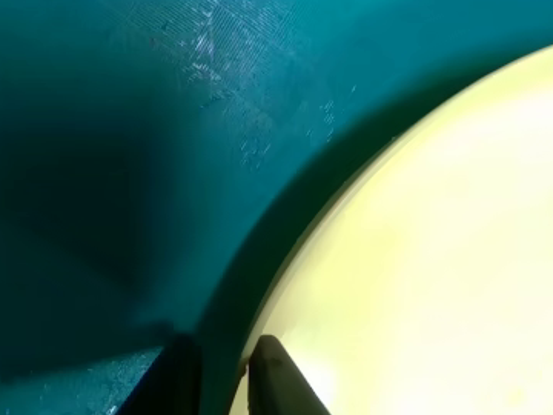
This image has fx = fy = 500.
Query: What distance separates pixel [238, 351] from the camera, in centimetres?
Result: The camera is 10.5 cm from pixel [238, 351].
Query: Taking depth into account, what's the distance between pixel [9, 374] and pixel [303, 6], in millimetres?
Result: About 92 mm.
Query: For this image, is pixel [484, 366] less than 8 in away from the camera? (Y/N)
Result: Y
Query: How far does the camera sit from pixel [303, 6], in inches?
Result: Somewhere near 3.8 in.
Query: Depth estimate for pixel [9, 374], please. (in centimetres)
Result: It's about 9.4 cm away.
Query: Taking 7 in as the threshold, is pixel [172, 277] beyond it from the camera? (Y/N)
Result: N
